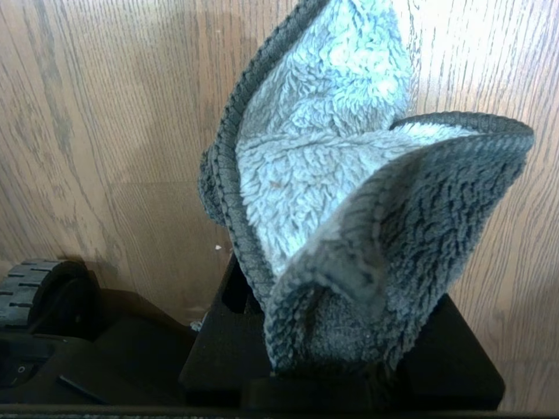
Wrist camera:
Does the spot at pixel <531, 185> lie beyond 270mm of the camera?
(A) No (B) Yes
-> B
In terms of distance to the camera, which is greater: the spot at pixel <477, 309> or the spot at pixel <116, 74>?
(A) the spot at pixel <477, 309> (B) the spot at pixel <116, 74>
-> A
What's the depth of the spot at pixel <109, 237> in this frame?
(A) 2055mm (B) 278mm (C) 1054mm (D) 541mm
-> D
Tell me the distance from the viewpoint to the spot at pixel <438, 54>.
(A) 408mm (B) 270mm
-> A
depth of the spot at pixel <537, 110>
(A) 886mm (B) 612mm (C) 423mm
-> C
